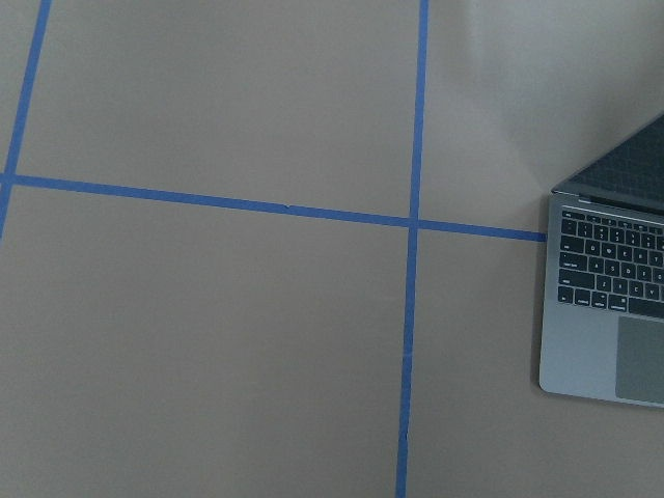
> Order the surface at column 35, row 360 and the surface at column 496, row 283 by distance to the camera: which is closest? Answer in a sentence.
The surface at column 35, row 360 sits closer.
> How far does the surface at column 496, row 283 sit from the surface at column 449, row 274 (cm)? Tell me briefly.
Straight line: 5.2 centimetres.
> From the camera, how far is the surface at column 617, row 406 (cm)? Answer in a sentence.
The surface at column 617, row 406 sits about 50.5 centimetres away.
> How far do you reckon the surface at column 617, row 406 is from the surface at column 44, row 92 (cm)? Tell me briefly.
Estimated: 67.4 centimetres.
> What is the depth value of the surface at column 449, row 274 (cm)? Tell me briefly.
About 50.6 centimetres.
> Compute the norm of the vector from the surface at column 234, row 136 to the surface at column 443, row 80. Give it in cm. Tell me briefly.
Roughly 24.1 centimetres in a straight line.
